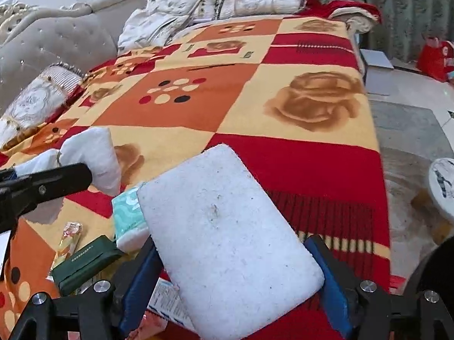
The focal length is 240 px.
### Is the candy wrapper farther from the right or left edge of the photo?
right

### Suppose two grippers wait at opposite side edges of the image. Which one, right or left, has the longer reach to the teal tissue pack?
right

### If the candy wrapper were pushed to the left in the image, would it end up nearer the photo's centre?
no

